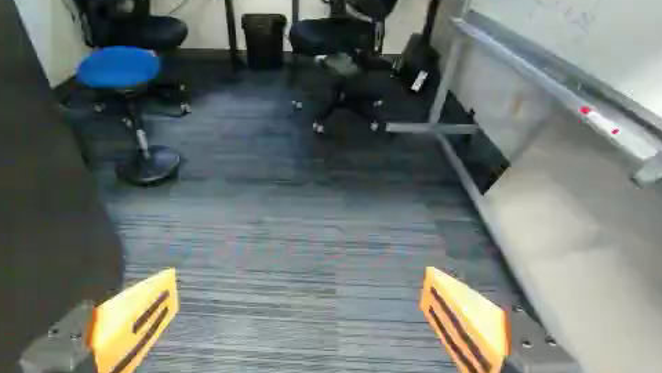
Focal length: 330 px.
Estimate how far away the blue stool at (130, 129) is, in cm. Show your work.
Actual size ≈ 60.3 cm
Endpoints: (112, 48), (143, 185)
Size in pixels = √((143 − 112)² + (185 − 48)²) = 140 px
Depth = focal length × actual size / size in pixels = 330 × 60.3 / 140 = 142.1 cm
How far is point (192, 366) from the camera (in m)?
0.995
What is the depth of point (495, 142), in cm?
180.0
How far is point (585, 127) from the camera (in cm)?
107.5
